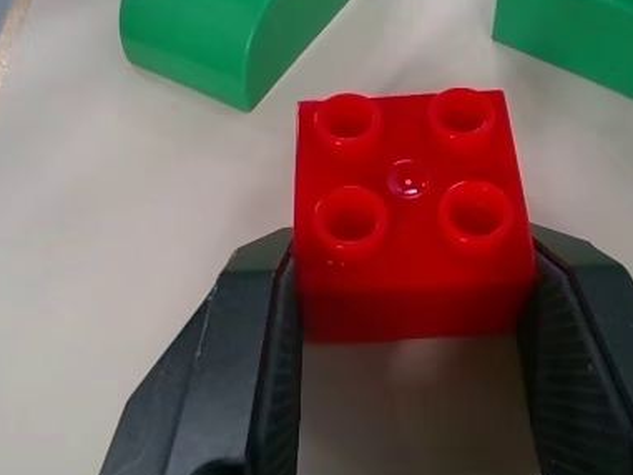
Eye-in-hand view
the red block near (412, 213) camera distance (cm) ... 8.3
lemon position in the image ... no lemon in view
